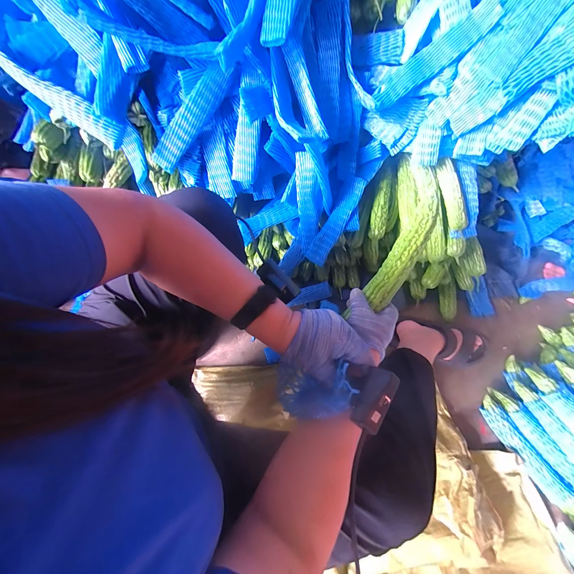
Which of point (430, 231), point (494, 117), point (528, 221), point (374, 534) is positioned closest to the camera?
point (374, 534)

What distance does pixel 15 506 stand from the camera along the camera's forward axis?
0.15 metres

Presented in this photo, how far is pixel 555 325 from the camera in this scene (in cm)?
82.6

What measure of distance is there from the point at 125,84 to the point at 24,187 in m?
0.40

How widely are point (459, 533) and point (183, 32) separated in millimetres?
1118

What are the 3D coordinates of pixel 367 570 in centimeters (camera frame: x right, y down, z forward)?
(16.5, 58.0, 53.8)

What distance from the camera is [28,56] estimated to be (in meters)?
0.50

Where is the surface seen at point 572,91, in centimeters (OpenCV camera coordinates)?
(54.0, -37.0, 49.7)

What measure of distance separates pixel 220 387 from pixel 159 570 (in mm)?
566

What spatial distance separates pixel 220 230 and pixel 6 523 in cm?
39.5

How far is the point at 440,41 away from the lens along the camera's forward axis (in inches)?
20.44

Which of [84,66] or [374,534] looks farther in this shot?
[84,66]

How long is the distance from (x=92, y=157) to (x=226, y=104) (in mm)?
379

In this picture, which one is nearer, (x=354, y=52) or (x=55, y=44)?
(x=55, y=44)

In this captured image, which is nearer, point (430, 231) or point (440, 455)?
point (430, 231)

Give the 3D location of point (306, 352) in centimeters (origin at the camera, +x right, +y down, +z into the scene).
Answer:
(2.4, 8.0, 31.9)

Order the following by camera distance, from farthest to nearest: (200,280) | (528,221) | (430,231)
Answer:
(528,221) → (430,231) → (200,280)

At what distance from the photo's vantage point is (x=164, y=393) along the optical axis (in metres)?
0.28

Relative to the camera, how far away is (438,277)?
0.75 metres

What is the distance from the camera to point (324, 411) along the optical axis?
320 millimetres

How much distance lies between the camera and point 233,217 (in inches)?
17.88

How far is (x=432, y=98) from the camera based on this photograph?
0.58 meters

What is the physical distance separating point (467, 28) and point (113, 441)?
0.83m
